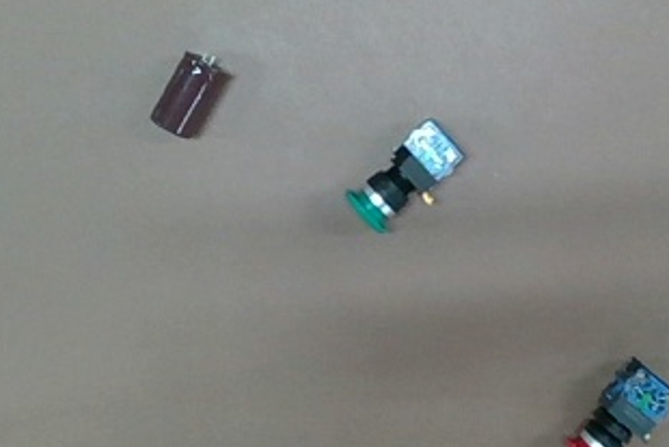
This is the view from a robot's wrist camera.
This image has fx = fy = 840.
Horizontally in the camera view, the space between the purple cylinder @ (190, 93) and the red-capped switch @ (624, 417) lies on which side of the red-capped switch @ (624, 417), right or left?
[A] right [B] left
B

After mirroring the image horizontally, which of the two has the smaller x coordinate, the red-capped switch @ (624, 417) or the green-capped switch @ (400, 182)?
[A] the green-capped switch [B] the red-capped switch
B

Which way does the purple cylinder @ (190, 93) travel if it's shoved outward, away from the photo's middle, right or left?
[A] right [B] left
B

